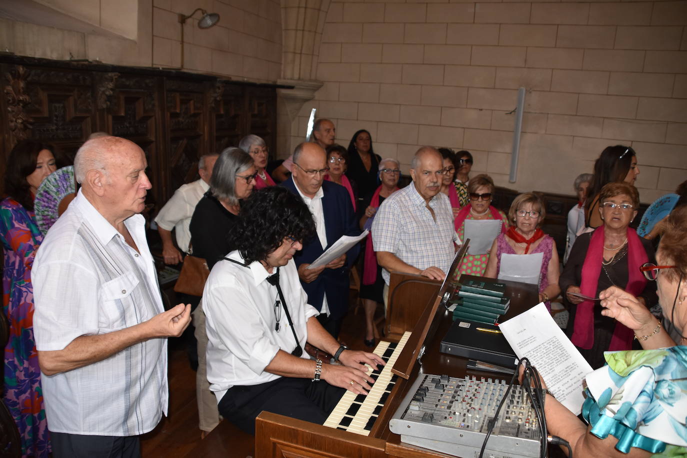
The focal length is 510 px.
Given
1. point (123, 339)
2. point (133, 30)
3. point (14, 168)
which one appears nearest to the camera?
point (123, 339)

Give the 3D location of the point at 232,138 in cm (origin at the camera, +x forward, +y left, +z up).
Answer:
(621, 136, 111)

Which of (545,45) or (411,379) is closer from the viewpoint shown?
(411,379)

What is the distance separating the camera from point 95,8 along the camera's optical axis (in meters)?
4.37

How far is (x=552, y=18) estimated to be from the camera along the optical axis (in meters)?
6.46

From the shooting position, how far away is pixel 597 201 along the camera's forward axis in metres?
3.35

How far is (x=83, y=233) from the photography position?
1700 millimetres

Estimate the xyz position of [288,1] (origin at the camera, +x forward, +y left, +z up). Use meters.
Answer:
(7.05, 0.76, 3.16)

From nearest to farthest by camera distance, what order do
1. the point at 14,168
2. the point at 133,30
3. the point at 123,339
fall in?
the point at 123,339 < the point at 14,168 < the point at 133,30

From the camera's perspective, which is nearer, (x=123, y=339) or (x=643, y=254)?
(x=123, y=339)

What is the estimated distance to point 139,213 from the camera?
219 centimetres

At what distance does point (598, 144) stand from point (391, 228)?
4.69 m

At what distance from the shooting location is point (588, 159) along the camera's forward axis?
659 cm

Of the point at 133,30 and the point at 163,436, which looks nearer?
the point at 163,436

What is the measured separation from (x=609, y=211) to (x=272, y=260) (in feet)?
6.42

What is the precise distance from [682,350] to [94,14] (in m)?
4.82

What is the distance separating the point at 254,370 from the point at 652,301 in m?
2.24

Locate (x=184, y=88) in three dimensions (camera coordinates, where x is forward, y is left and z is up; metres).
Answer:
(5.19, 1.63, 1.44)

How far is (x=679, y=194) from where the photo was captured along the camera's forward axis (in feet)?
12.6

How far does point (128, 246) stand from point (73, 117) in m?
2.62

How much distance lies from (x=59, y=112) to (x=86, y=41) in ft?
2.38

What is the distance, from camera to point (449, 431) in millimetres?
1335

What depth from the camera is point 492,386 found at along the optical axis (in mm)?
1620
